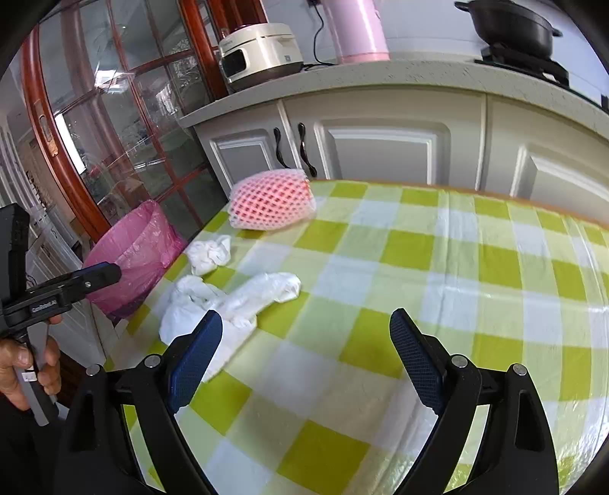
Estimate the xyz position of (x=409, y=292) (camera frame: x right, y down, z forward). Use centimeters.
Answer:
(10.0, 4.0, 21.1)

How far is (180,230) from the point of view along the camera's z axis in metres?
0.849

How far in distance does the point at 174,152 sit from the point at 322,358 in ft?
2.858

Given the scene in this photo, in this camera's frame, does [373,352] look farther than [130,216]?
No

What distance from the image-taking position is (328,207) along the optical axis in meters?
0.345

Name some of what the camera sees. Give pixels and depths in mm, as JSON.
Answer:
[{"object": "table", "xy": [456, 266], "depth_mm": 212}]

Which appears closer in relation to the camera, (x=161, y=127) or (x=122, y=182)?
(x=122, y=182)

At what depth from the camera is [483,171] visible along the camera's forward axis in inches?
11.42

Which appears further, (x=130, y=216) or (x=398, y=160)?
(x=130, y=216)

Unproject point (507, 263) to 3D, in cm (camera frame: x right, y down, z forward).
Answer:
(22.4, 1.3, 18.9)

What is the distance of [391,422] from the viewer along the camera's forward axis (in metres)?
0.135

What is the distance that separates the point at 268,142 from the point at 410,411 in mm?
565

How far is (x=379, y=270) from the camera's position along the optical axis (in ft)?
0.786

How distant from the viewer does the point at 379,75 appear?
26.1cm

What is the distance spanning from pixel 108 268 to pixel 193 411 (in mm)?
163

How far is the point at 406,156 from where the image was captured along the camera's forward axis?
0.363 m

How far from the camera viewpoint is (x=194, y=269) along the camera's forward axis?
29.0 centimetres

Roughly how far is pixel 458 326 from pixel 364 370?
0.307 feet
